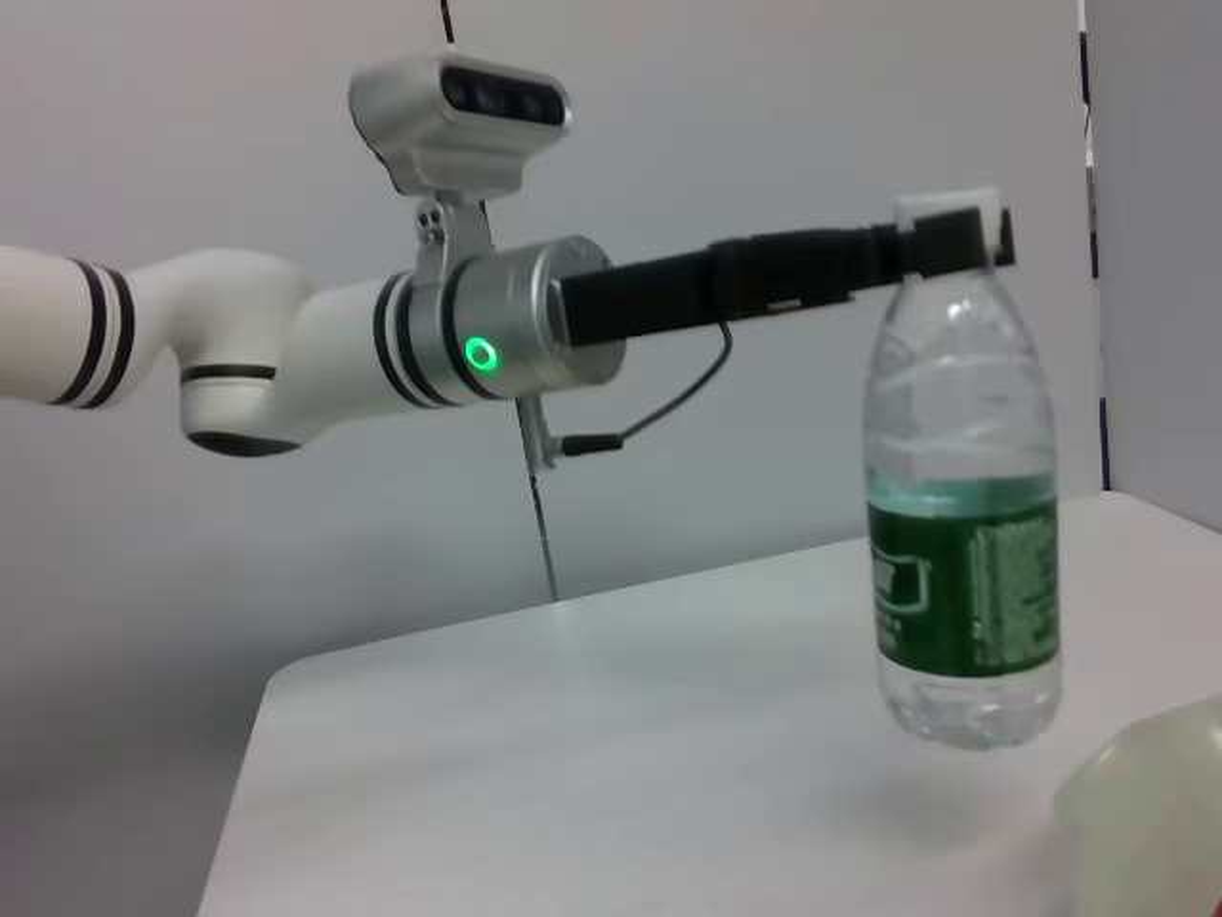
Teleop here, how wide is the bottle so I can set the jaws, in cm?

Close to 5.9 cm.

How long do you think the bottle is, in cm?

It comes to about 18.1 cm.

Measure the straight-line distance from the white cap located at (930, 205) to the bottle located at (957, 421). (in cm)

About 6.8 cm, straight-line.

